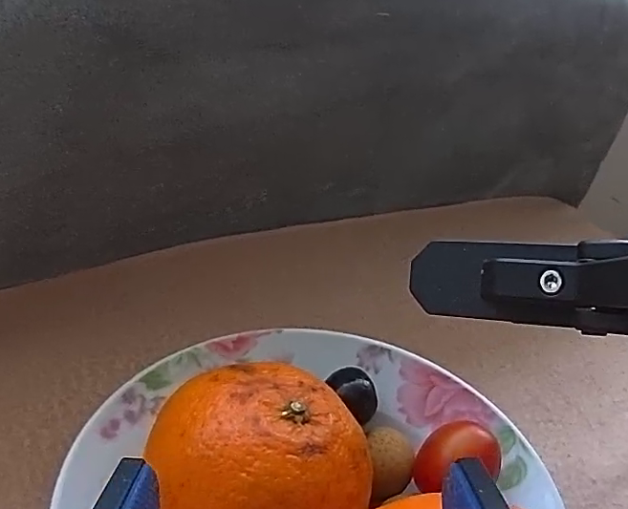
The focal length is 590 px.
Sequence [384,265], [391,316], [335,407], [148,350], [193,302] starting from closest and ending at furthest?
[335,407] → [148,350] → [193,302] → [391,316] → [384,265]

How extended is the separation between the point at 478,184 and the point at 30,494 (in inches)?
13.06

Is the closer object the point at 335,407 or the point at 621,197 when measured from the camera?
the point at 335,407

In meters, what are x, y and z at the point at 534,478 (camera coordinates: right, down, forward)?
(0.086, 0.084, 0.202)

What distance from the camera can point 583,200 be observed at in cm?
48.8

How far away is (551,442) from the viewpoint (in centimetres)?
25.4

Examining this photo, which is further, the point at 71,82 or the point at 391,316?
the point at 391,316

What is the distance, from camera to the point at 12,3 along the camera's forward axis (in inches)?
7.02

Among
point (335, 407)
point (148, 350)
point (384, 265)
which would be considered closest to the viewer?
point (335, 407)

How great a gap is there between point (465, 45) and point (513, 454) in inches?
8.56

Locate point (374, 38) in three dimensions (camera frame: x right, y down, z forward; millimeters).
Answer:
(30, -107, 276)

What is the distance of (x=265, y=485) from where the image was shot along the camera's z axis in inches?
6.07

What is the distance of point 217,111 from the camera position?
0.253 m

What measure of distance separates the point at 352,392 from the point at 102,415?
0.092 meters

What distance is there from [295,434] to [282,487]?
0.68 inches

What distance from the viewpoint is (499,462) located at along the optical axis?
0.198m

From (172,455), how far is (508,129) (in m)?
0.305

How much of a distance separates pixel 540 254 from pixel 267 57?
0.556 feet

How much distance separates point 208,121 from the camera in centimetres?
25.4

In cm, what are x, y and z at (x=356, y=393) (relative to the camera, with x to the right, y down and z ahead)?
(1.6, 5.1, 21.3)

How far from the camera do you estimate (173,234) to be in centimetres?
28.5

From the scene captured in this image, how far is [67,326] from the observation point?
249mm

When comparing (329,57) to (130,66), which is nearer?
(130,66)
